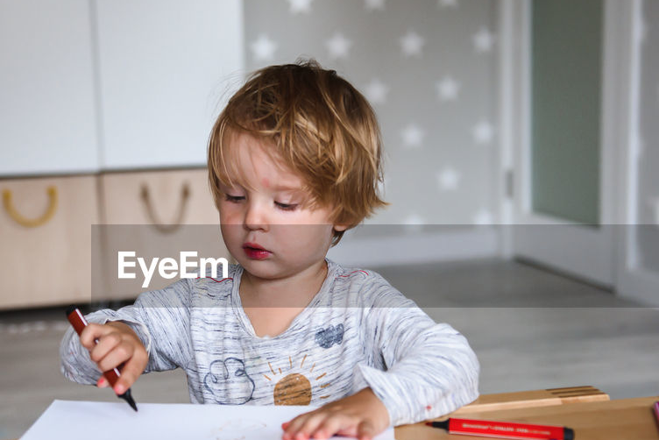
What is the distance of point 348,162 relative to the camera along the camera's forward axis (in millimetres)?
853

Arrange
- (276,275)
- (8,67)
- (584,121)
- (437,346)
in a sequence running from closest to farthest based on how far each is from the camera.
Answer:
(437,346) → (276,275) → (8,67) → (584,121)

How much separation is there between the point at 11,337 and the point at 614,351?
153 centimetres

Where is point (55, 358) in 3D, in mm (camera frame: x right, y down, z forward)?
(-665, 337, 2190)

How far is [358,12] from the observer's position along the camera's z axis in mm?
3291

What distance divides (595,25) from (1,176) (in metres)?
1.86

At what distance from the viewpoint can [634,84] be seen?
2.75 meters

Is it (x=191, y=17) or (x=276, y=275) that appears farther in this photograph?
(x=191, y=17)

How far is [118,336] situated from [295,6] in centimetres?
265

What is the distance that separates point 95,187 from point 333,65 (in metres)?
1.07

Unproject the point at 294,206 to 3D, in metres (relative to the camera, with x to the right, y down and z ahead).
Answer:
(-0.03, -0.01, 0.82)

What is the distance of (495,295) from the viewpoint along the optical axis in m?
2.85

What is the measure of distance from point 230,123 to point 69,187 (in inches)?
73.1

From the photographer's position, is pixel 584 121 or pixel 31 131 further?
pixel 584 121

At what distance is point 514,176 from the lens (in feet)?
11.4

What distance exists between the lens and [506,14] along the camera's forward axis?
340 centimetres

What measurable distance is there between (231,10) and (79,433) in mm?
2191

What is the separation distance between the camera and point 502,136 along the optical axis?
11.4 ft

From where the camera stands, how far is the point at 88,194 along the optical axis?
102 inches

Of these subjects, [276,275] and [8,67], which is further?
[8,67]

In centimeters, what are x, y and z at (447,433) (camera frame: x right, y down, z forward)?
(8, 14, 60)

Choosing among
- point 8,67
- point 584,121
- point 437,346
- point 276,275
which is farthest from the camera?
point 584,121

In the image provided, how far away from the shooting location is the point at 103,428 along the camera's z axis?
1.94ft
